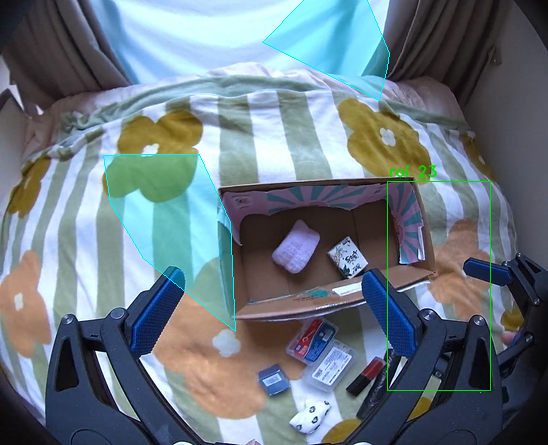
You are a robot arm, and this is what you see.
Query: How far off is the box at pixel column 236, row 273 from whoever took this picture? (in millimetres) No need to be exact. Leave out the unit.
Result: 293
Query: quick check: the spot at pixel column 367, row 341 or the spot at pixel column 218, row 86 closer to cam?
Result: spot at pixel column 367, row 341
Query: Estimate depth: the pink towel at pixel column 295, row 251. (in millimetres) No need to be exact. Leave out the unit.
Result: 327
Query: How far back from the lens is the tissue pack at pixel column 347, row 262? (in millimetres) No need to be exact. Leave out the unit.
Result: 335
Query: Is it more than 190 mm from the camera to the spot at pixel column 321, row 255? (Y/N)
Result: Y.
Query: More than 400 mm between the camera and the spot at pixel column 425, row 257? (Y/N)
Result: N.
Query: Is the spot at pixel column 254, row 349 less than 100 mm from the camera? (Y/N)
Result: N.
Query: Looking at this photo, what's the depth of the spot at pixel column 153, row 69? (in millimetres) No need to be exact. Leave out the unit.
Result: 620
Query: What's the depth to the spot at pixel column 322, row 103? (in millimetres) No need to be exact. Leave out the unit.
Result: 458
